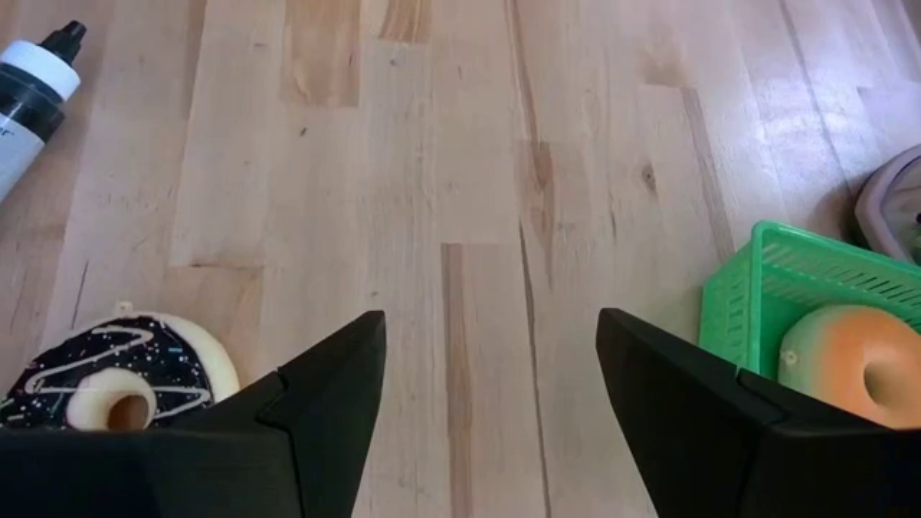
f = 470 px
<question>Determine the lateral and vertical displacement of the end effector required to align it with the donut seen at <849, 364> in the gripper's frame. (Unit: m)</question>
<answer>It's 0.181 meters right and 0.075 meters down in the gripper's frame.</answer>
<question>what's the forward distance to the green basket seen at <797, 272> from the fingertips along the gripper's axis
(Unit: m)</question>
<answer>Something like 0.123 meters.</answer>
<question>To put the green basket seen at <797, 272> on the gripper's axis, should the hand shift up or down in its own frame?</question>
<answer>You'd move down.</answer>
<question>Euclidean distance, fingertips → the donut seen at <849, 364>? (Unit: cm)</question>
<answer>Around 21.9 centimeters to the donut seen at <849, 364>.</answer>
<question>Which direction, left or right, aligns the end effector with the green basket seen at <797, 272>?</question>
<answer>The green basket seen at <797, 272>? right.</answer>
